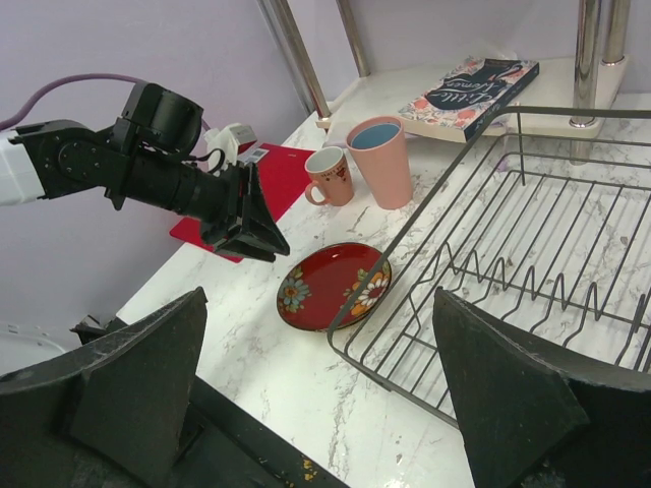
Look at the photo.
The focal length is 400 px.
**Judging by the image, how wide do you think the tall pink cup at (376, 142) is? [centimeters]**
The estimated width of the tall pink cup at (376, 142) is 7.3 cm.

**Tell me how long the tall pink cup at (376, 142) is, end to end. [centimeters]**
Measured end to end, the tall pink cup at (376, 142) is approximately 14.4 cm.

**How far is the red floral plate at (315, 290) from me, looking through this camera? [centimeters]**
The distance between the lens and the red floral plate at (315, 290) is 55.1 cm.

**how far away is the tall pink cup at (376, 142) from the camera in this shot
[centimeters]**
By my estimate, the tall pink cup at (376, 142) is 60.7 cm from the camera.

